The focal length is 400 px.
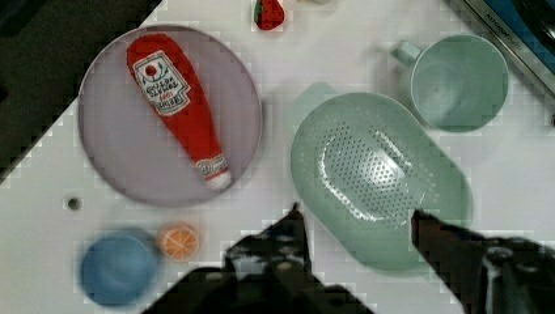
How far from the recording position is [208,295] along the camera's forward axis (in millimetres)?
97

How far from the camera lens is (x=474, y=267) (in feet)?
0.434

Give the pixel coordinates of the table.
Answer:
[249,216]

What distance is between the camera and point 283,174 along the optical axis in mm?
573

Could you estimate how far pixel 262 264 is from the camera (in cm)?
11.1

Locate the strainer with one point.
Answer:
(378, 177)

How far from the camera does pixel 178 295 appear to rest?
0.098m

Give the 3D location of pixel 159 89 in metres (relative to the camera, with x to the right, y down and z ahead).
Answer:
(-0.158, -0.081, 0.519)

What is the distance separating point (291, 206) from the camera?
0.573m

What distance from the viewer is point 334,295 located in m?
0.089

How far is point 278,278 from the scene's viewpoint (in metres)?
0.105
